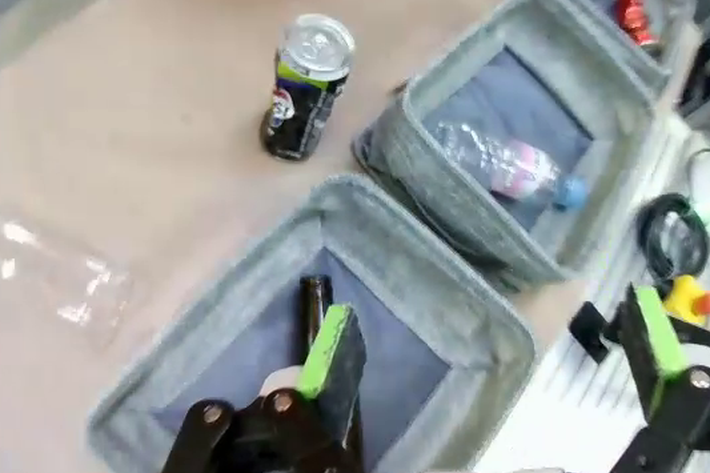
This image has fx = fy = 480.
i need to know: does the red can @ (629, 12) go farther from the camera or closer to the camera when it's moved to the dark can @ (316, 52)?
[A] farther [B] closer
B
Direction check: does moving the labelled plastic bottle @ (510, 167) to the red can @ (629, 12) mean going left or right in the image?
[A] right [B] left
A
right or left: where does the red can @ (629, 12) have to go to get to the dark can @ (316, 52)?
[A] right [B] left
B
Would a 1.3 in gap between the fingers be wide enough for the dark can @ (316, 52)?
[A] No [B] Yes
A
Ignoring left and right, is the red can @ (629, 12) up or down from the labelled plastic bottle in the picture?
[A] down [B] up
B
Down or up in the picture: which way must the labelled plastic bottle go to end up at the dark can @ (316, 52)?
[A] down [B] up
B
